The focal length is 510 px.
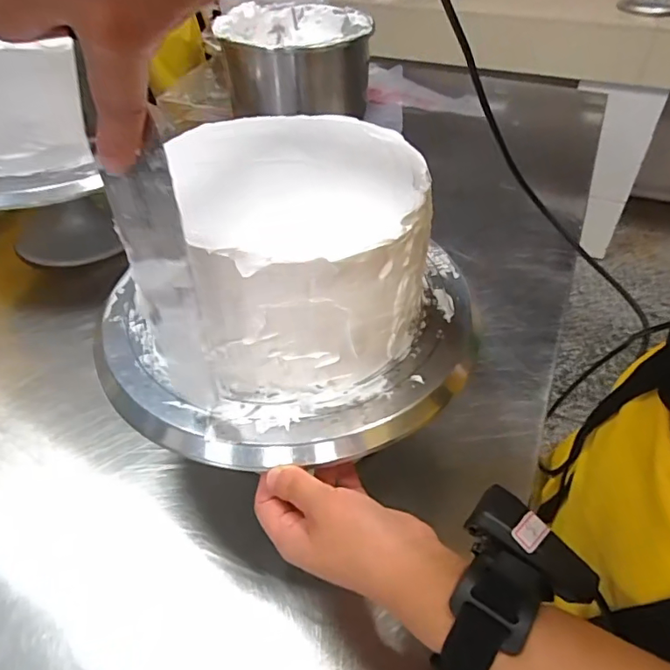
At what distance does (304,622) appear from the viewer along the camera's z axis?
0.367m

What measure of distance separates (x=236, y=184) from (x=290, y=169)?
0.037 meters

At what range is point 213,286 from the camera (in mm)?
289

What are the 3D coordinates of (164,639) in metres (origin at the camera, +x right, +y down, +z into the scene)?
(-0.119, 0.213, 0.364)

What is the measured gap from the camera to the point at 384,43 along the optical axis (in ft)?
5.495

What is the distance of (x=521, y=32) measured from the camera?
163.8 cm

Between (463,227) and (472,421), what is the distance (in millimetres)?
367

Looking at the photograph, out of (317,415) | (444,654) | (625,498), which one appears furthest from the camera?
(317,415)

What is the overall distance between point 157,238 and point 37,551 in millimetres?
316

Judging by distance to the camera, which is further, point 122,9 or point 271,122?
point 271,122

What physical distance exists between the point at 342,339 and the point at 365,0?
5.745 ft

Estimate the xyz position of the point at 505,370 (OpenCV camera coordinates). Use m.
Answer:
(0.182, 0.037, 0.536)

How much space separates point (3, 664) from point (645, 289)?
2.002m

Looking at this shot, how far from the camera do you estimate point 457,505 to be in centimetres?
43.6

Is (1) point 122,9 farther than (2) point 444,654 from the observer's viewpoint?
No

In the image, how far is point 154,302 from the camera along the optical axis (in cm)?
26.7

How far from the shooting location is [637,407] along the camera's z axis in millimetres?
292

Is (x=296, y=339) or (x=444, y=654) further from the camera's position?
(x=296, y=339)

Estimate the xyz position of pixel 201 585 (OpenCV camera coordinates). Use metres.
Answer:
(-0.098, 0.185, 0.384)

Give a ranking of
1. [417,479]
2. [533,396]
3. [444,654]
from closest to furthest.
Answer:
[444,654], [417,479], [533,396]

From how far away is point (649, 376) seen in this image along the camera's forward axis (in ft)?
0.967

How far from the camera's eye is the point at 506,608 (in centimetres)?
23.7

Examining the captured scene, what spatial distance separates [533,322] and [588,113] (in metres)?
1.427
